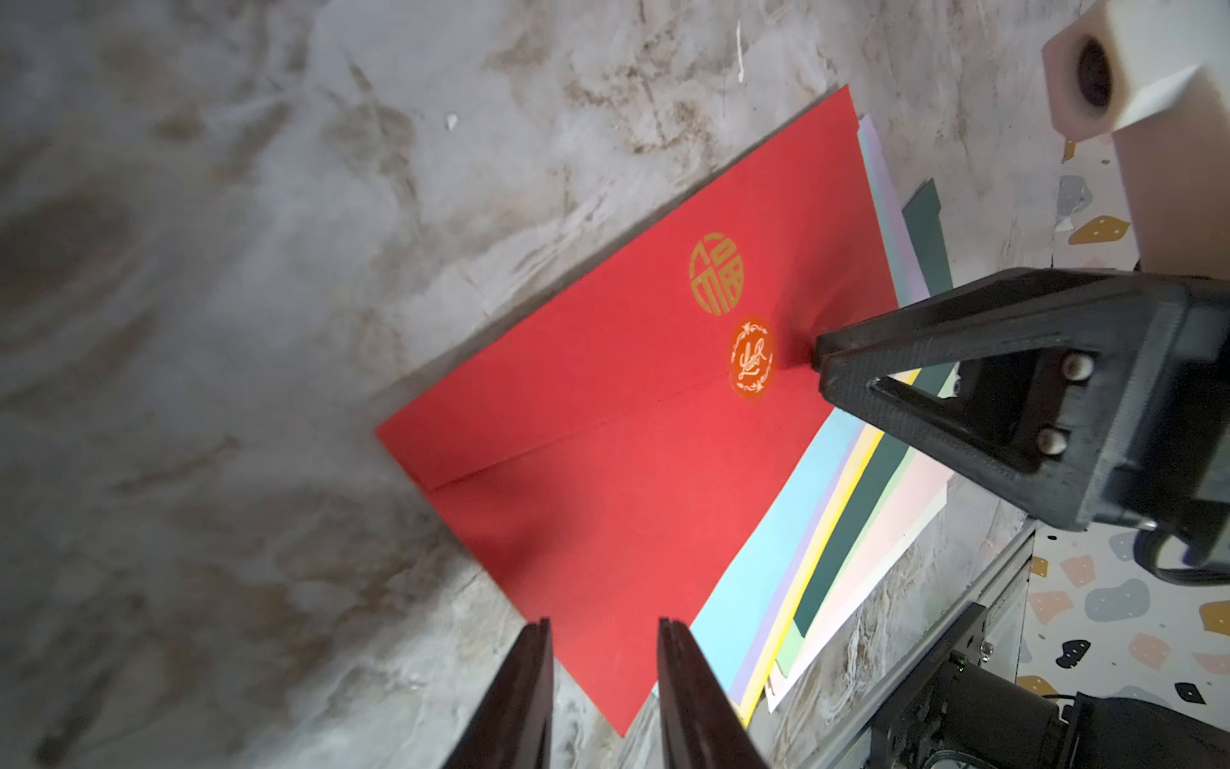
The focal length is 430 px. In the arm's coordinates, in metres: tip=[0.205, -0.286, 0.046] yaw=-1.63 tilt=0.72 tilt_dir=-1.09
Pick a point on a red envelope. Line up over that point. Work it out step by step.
Red envelope: at (604, 450)
Spot straight below the gripper: (539, 582)
Offset right in the image: about 0.021 m
Offset up in the image: about 0.032 m
Image right, in the arm's axes = (cos(yaw), sin(yaw)) = (cos(-1.63), sin(-1.63)) = (-0.059, -0.998)
Image up, in the arm's axes = (-sin(yaw), cos(yaw)) = (0.998, -0.059)
Move = offset right * image right + offset up * image up = 0.021 * (-0.059, -0.998) + 0.032 * (0.998, -0.059) = (0.031, -0.023) m
New position = tip + move = (0.205, -0.286) + (0.031, -0.023) = (0.236, -0.309) m
Length of the move = sqrt(0.031^2 + (-0.023)^2) = 0.039 m
Already lined up (within 0.02 m)? 0.039 >= 0.02, so no
